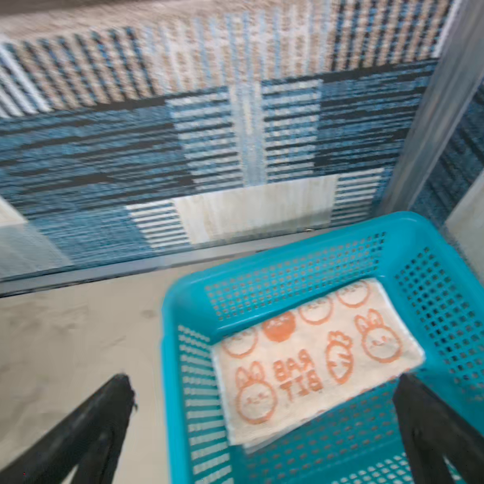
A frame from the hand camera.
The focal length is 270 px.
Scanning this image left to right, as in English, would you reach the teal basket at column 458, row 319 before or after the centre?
after
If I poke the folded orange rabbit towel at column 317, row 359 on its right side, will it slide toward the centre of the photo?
yes
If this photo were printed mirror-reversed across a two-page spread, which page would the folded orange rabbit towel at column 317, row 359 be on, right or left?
left
